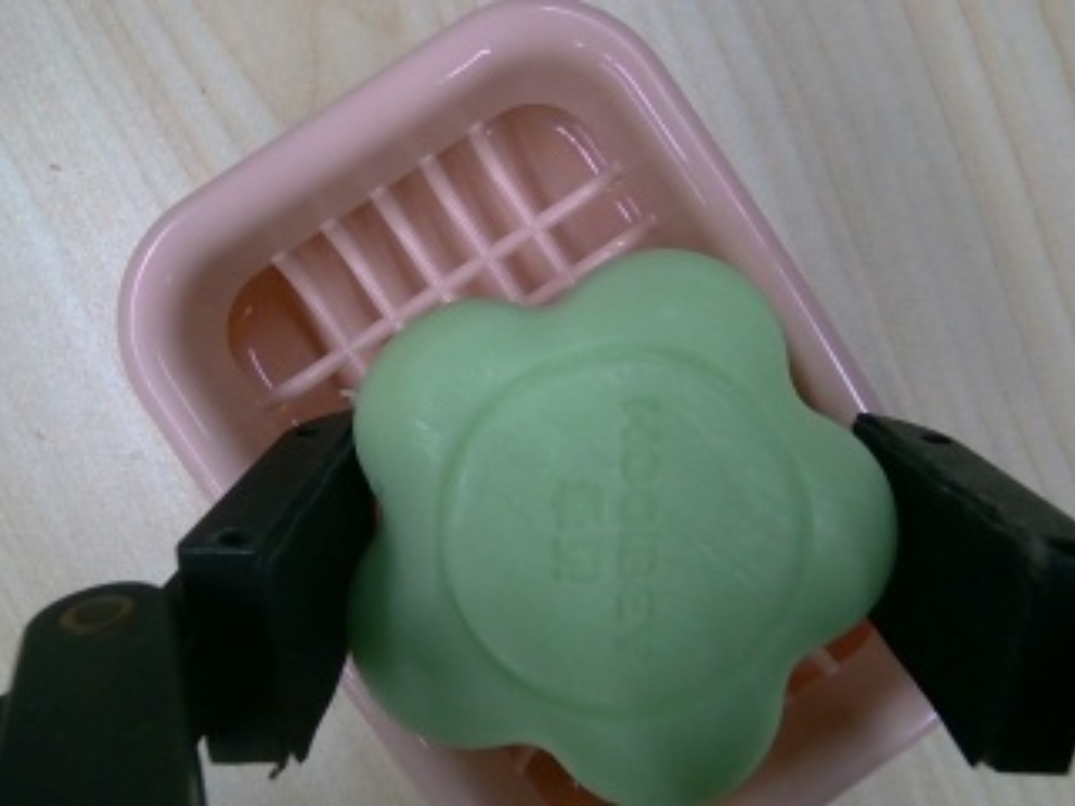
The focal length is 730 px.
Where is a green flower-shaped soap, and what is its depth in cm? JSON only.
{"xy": [633, 545], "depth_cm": 6.9}
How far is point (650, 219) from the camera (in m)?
0.108
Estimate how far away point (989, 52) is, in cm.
13.6
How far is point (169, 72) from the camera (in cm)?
12.7
